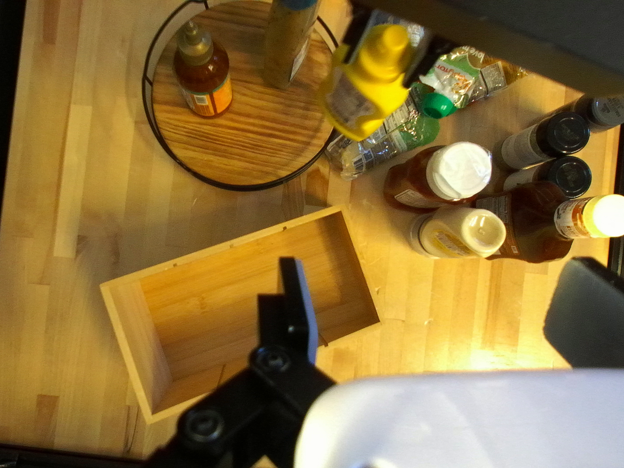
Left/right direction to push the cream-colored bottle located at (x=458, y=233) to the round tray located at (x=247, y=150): left.
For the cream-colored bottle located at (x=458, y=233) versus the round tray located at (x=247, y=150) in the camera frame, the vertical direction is down.
